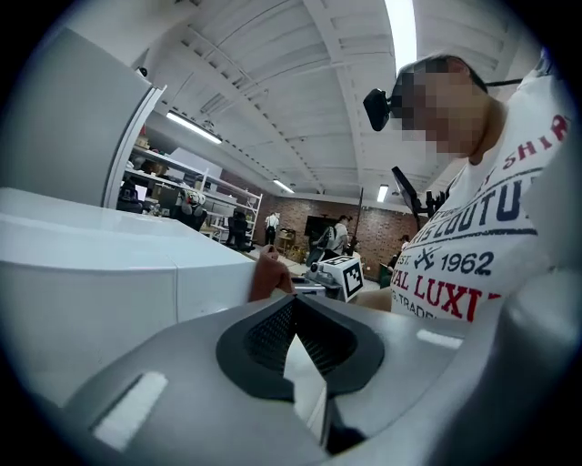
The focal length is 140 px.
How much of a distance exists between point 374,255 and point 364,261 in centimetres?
41.0

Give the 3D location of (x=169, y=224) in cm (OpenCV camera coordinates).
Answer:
(-24.9, -1.1, 22.8)

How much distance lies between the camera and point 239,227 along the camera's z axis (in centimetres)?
271.3

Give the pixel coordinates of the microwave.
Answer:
(101,281)

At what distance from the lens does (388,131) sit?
5.569 ft

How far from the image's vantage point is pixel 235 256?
0.164 metres

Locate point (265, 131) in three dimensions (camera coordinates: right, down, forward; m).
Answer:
(-0.485, -1.877, 2.276)

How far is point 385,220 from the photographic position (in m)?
4.221

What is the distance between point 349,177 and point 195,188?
401.6 centimetres

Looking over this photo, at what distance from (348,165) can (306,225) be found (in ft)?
8.498

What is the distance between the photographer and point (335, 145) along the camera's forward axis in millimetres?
2533

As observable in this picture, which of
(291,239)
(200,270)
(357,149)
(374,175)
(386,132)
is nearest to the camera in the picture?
(200,270)

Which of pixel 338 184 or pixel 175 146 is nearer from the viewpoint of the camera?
pixel 175 146

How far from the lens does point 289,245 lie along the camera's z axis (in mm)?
5268

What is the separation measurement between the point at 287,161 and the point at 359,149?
6.786 ft

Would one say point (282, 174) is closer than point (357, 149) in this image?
No

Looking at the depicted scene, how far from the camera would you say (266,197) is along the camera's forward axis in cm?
575.5

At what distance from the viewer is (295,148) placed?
3.030 meters
